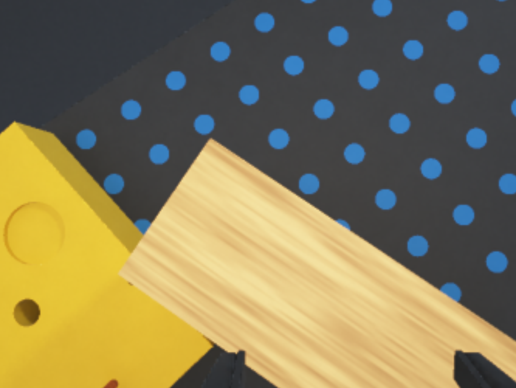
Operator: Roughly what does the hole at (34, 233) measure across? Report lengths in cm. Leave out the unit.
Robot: 4
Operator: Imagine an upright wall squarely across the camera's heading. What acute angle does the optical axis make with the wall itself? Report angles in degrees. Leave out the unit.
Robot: 6
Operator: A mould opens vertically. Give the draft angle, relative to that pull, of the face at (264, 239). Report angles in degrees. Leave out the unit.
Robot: 90
